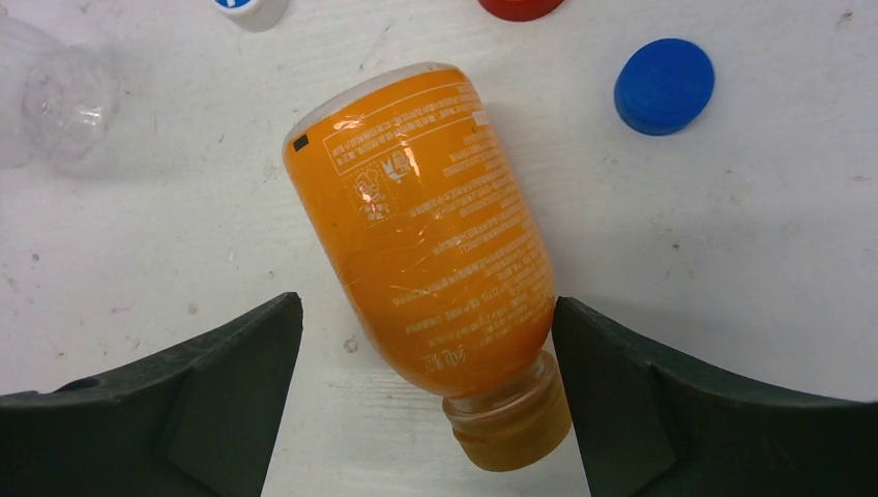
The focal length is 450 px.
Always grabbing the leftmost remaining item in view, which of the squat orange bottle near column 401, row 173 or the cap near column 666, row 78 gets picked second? the cap
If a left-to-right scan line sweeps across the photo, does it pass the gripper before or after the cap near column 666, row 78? before
